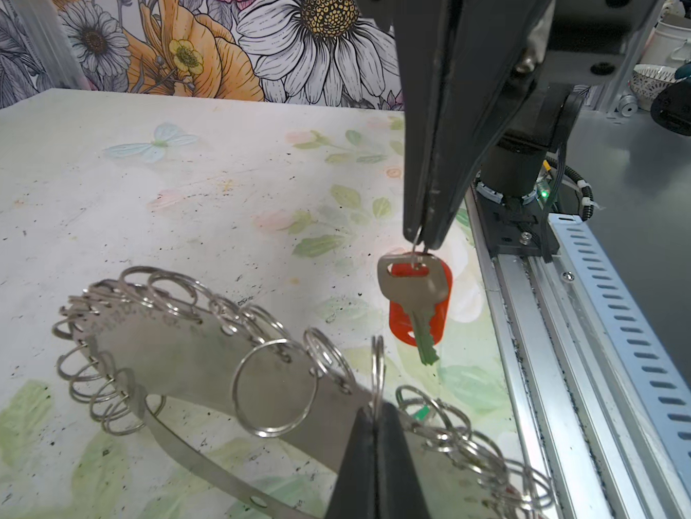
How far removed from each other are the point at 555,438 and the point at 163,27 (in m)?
0.794

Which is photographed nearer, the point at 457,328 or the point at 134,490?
the point at 134,490

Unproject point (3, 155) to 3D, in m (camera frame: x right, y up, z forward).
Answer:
(-0.438, 0.128, 0.480)

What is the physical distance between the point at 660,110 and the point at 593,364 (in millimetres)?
534

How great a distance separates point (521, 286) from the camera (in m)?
0.310

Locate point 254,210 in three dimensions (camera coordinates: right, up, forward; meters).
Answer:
(-0.099, 0.052, 0.391)

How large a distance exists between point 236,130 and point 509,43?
51.1 centimetres

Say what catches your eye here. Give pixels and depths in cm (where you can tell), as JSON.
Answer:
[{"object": "white bucket", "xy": [678, 39], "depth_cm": 57.7}, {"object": "keyring", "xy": [196, 349]}, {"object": "key", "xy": [412, 300], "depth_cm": 12.4}, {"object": "desk", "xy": [56, 200], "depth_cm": 41.0}]

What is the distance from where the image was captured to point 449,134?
9.0 centimetres

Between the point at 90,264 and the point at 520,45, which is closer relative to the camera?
the point at 520,45

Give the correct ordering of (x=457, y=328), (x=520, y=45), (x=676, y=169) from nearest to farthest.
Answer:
(x=520, y=45) < (x=457, y=328) < (x=676, y=169)

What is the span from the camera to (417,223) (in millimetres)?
101

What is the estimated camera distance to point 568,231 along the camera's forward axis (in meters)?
0.354

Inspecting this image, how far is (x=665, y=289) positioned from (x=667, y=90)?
16.51 inches

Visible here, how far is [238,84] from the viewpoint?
0.676m

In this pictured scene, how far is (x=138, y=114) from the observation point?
56.8cm

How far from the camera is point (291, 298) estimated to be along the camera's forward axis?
30.3 cm

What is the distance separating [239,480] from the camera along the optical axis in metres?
0.213
